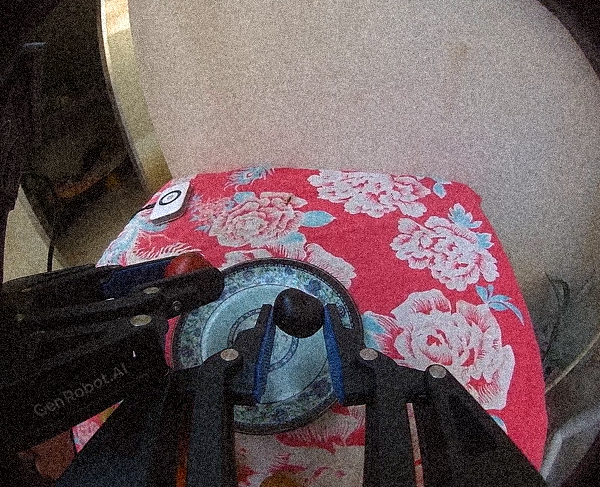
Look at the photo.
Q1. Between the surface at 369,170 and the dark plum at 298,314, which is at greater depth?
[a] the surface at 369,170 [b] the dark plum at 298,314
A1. a

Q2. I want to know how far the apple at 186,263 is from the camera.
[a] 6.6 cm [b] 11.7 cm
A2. b

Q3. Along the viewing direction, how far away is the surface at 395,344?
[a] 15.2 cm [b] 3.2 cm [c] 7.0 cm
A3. a

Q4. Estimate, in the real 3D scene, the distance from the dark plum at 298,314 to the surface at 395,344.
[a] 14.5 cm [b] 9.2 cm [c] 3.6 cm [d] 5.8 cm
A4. b

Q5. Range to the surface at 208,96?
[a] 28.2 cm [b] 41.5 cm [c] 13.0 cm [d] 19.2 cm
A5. a

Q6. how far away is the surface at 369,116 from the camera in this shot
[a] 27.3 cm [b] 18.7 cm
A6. a

